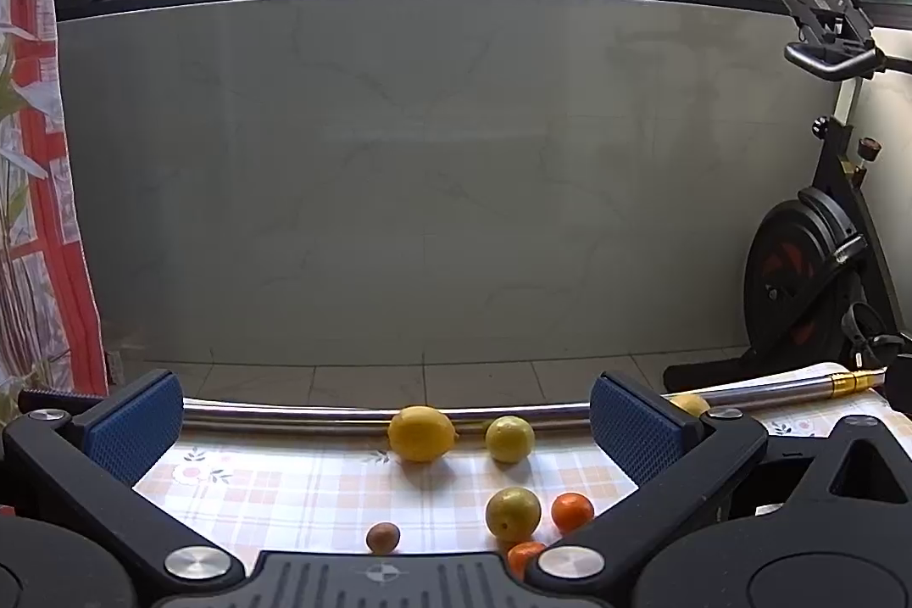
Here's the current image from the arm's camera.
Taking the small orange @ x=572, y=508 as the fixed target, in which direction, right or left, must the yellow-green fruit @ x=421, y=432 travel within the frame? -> Right
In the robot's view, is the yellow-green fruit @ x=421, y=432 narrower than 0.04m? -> No
